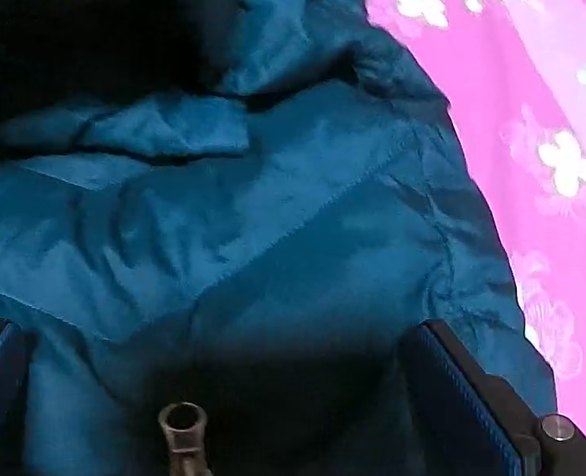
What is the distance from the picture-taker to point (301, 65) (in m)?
0.16

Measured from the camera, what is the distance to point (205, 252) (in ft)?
0.45

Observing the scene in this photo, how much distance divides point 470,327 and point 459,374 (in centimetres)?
4.0

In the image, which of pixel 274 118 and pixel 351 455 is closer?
pixel 351 455

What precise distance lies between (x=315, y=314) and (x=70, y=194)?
8.6cm

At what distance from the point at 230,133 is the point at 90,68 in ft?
0.17

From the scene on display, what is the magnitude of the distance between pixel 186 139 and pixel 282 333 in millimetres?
71

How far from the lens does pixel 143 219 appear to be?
0.14 metres

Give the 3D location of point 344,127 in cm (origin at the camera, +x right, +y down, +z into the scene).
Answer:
(1.8, -3.7, 16.2)

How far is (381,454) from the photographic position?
11.3 centimetres

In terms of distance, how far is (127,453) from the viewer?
4.20 inches

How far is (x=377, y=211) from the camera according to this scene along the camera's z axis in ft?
0.48

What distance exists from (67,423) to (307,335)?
0.07 meters

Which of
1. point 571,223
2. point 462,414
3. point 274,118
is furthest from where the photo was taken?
point 571,223

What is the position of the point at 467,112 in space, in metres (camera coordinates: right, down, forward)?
(0.087, -0.058, 0.220)

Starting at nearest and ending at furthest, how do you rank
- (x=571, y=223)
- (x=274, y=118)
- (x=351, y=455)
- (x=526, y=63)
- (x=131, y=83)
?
(x=351, y=455), (x=131, y=83), (x=274, y=118), (x=571, y=223), (x=526, y=63)

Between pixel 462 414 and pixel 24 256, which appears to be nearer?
pixel 462 414

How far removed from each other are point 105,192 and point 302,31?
8.5cm

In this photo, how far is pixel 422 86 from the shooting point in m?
0.17

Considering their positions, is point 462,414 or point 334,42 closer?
point 462,414

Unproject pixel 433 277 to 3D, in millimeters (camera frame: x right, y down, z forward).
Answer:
(41, 12, 138)

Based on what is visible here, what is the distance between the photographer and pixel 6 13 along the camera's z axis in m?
0.13

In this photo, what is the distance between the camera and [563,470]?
6.6 centimetres
